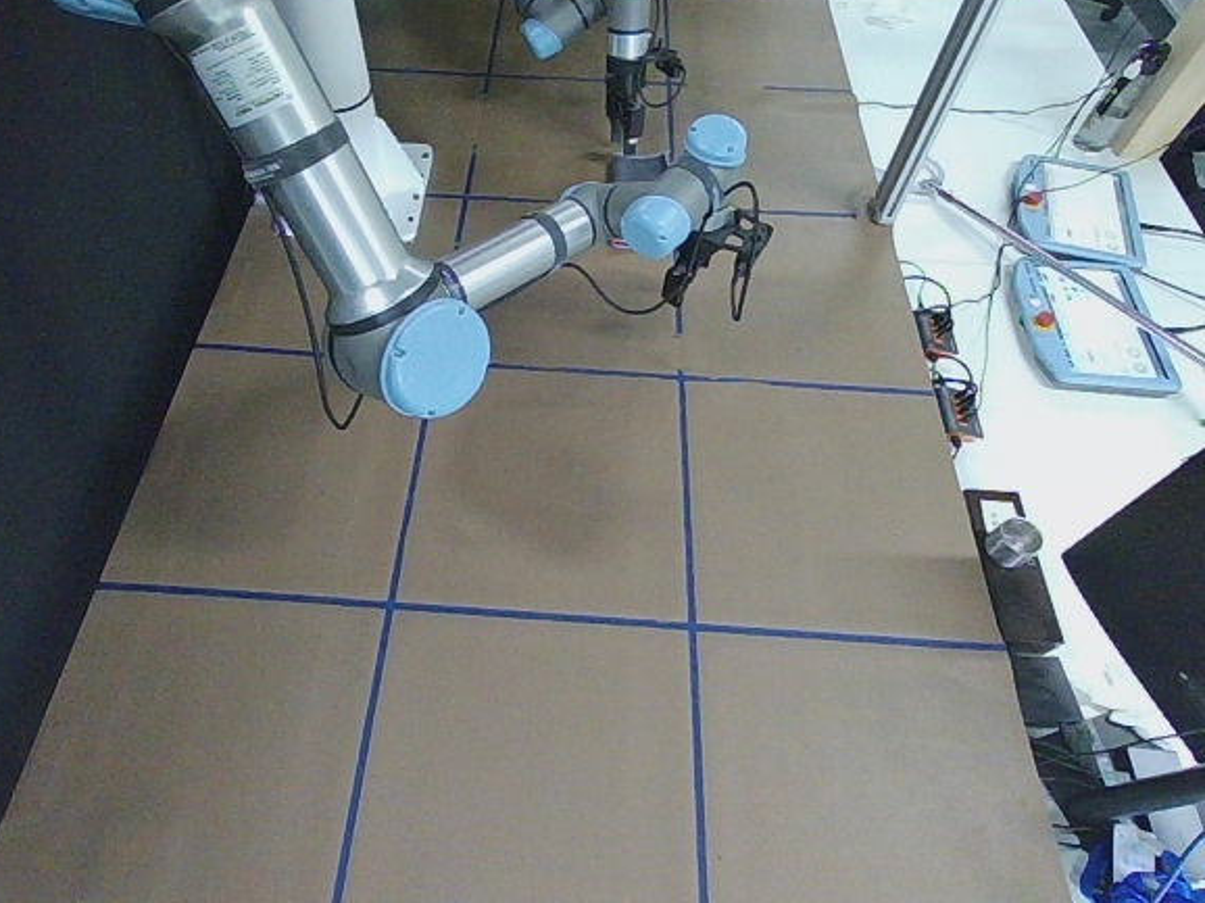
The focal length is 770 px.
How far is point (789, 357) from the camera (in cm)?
126.2
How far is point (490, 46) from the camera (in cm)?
177.8
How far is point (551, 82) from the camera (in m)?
1.699
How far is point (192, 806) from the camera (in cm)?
88.8
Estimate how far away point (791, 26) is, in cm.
183.1
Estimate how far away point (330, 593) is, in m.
1.032
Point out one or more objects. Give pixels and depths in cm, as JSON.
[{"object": "reacher grabber stick", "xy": [930, 178], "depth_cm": 165.5}, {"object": "small metal cup", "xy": [1016, 543], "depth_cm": 108.4}]
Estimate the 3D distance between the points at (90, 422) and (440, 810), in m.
0.756
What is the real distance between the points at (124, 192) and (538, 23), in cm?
77.5
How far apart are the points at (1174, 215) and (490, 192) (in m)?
1.428
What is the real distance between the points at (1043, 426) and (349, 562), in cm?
115.8
